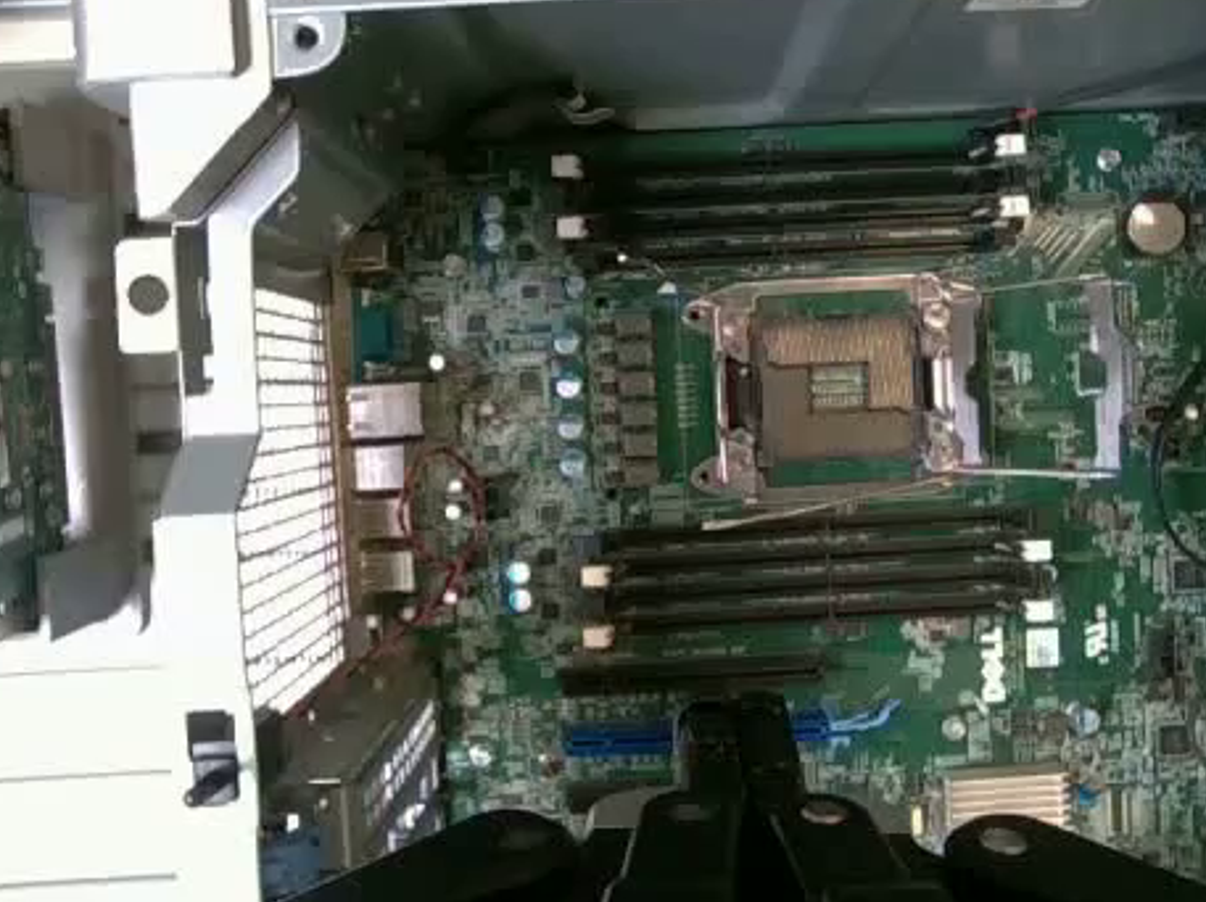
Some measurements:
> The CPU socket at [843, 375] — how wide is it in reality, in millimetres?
84 millimetres
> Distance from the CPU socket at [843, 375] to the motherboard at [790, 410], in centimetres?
2.2 centimetres
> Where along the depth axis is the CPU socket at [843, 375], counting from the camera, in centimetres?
35.7 centimetres
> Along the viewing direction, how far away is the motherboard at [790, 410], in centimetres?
35.7 centimetres
